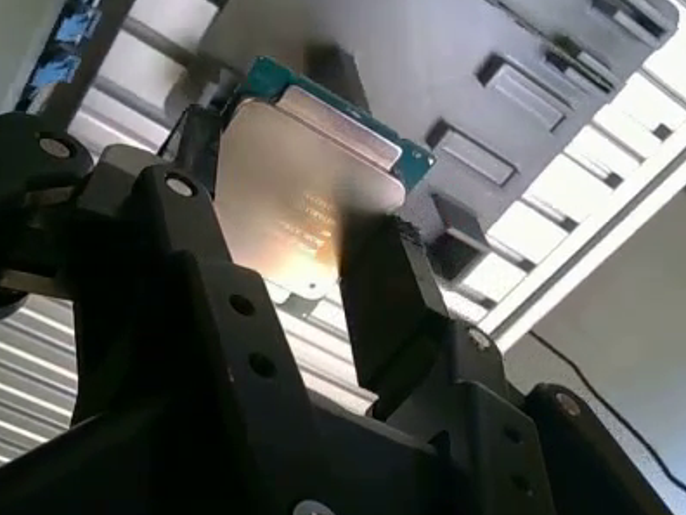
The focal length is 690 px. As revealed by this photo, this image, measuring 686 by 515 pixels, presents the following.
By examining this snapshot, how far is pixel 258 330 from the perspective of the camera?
0.083 meters

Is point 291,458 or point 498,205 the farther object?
point 498,205

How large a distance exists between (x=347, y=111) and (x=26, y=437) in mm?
509

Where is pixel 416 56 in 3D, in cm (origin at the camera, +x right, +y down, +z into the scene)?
(4.1, -11.3, 38.5)

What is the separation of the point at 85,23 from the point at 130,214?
160 mm

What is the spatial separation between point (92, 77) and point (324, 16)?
0.132 metres

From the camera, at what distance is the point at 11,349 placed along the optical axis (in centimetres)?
48.4

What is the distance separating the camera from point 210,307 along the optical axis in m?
0.082

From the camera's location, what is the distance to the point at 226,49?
0.371 metres

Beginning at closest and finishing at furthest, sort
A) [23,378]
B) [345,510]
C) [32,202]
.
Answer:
[345,510] → [32,202] → [23,378]

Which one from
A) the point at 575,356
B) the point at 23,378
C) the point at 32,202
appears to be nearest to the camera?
the point at 32,202

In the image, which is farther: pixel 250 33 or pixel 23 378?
pixel 23 378

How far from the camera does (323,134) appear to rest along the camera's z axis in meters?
0.138

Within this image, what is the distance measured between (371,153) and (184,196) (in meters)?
0.050

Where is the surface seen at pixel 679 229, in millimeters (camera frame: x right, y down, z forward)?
(726, -62, 1554)

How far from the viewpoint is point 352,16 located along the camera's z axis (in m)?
0.369

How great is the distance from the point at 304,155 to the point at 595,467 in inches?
3.01

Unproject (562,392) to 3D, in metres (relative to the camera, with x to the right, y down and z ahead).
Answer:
(0.037, 0.023, 0.121)

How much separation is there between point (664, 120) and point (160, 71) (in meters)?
0.305

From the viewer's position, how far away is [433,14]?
0.373 m

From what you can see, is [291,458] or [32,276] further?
[32,276]

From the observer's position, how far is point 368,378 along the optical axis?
0.135m

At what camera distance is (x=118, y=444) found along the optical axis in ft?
0.233
